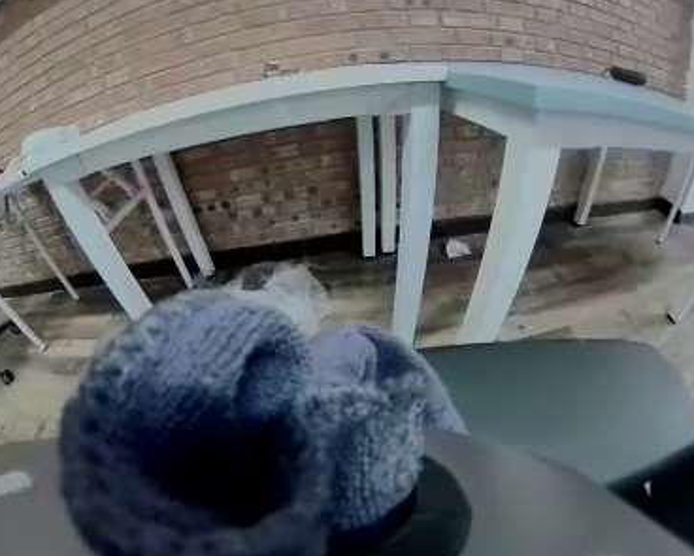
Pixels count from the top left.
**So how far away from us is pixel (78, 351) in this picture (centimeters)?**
88.5 centimeters

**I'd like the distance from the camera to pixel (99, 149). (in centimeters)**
36.8 centimeters

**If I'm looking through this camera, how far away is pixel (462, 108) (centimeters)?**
40.8 centimeters

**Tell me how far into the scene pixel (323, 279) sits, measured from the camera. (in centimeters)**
117.3 centimeters

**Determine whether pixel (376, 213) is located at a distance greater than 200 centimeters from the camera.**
no

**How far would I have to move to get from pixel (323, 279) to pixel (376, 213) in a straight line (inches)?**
13.7 inches

